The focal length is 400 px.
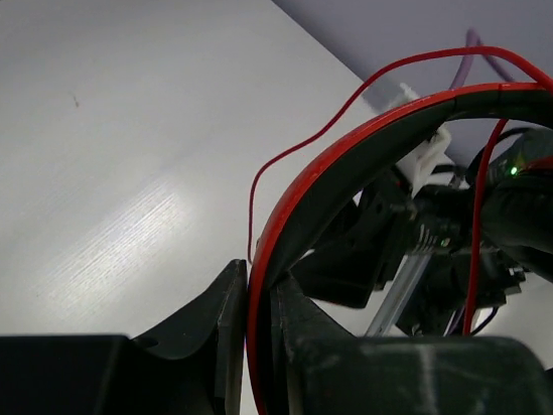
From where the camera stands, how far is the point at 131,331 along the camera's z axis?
0.436m

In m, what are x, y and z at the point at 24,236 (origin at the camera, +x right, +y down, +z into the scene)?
(-0.284, 0.032, 0.437)

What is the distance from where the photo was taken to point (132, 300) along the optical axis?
1.480 feet

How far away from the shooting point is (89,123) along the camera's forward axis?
528 millimetres

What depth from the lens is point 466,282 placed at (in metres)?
0.521

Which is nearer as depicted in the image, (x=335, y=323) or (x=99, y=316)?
(x=335, y=323)

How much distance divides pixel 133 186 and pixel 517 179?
0.461 m

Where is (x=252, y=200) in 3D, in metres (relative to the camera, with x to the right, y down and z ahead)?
(-0.035, -0.009, 0.566)

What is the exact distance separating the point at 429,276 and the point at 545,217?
19.67 inches

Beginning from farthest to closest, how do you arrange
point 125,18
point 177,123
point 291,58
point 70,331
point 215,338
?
1. point 291,58
2. point 125,18
3. point 177,123
4. point 70,331
5. point 215,338

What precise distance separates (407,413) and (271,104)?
665 mm

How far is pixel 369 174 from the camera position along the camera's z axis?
0.122m

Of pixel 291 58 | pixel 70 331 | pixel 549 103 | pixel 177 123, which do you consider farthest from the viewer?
pixel 291 58

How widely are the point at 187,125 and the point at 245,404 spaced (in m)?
0.388

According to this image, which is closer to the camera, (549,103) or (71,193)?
(549,103)

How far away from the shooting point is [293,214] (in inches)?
4.58

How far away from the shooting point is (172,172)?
1.780 feet

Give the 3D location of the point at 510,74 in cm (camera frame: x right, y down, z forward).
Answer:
(38.1, -21.7, 64.9)

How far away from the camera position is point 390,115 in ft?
0.388

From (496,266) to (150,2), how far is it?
2.173ft

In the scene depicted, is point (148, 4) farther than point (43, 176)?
Yes

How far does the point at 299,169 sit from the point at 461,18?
358 mm

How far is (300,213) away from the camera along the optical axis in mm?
117
